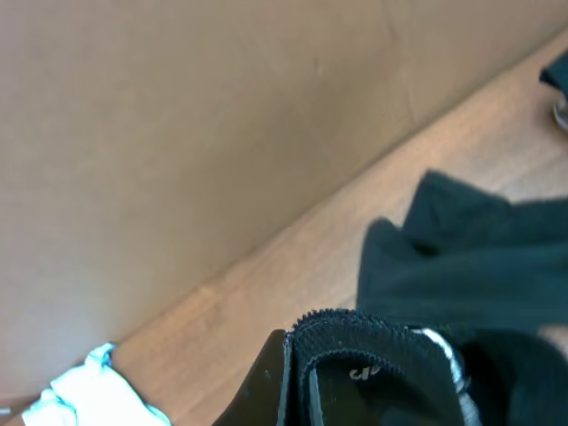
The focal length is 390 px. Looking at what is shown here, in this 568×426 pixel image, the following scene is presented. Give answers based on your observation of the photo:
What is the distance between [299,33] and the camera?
383 millimetres

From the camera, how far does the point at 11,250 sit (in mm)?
418

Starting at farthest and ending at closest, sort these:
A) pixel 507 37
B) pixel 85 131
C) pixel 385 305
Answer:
pixel 507 37, pixel 385 305, pixel 85 131

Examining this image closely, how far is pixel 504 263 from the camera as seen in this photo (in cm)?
44.0

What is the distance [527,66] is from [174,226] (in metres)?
0.585

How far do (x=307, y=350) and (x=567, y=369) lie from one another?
1.522 ft

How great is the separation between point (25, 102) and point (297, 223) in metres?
0.416

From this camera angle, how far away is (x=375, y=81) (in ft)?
1.592

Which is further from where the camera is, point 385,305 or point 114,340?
point 114,340

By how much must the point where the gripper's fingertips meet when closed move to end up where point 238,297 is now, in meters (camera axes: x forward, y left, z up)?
(0.536, 0.077, -0.104)

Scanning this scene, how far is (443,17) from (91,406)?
2.560ft

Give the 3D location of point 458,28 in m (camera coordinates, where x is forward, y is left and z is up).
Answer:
(0.486, -0.227, 0.240)

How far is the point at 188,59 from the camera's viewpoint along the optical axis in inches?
13.66

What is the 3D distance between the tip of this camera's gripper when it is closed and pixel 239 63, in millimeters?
335

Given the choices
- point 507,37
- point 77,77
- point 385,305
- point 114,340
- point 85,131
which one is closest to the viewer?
point 77,77

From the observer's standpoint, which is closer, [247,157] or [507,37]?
[247,157]

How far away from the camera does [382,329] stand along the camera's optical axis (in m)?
0.093

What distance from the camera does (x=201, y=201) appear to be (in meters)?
0.503

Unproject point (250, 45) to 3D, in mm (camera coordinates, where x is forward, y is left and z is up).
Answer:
(366, 32, 159)

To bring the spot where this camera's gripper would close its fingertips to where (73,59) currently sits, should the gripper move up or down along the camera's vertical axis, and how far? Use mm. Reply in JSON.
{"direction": "up", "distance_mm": 152}

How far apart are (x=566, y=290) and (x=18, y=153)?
0.565 m

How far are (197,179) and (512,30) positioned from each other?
494 mm

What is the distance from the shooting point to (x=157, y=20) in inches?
12.21

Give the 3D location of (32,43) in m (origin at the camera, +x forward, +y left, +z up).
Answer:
(0.281, 0.179, 0.121)

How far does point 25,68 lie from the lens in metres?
0.291

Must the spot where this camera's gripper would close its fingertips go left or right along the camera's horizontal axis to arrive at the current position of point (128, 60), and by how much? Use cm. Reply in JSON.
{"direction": "left", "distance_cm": 13.2}

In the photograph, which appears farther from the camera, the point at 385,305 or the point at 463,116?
the point at 463,116
